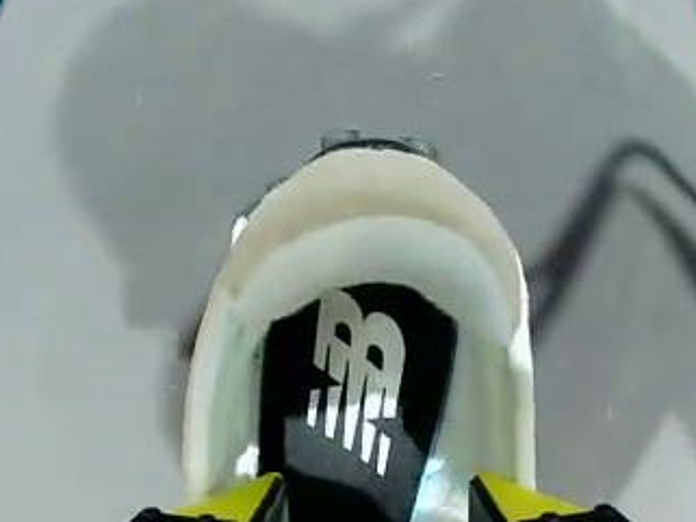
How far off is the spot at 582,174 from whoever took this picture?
18.2cm
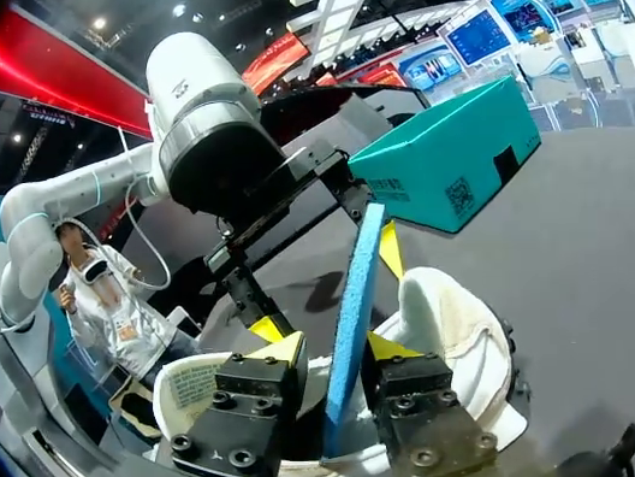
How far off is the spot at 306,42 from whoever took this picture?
553.0cm
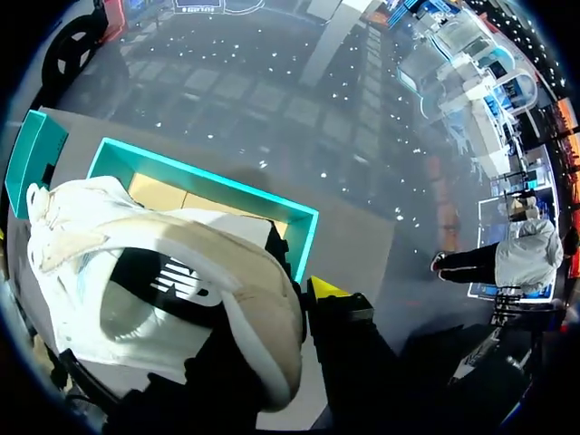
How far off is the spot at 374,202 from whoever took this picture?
46.2cm
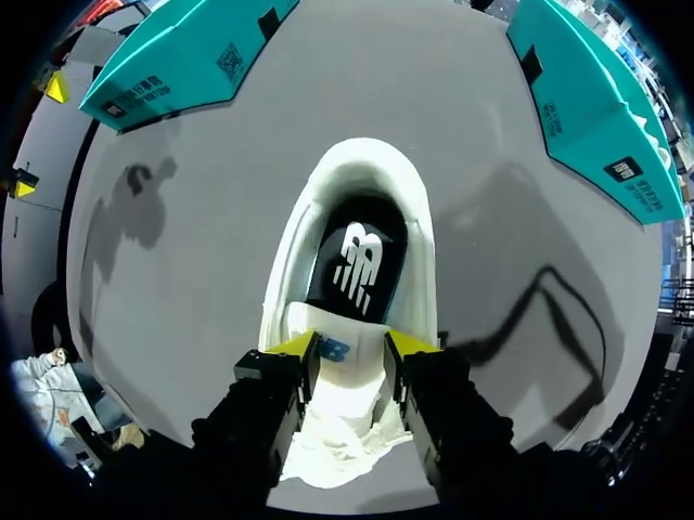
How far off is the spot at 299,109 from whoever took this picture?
21.0cm
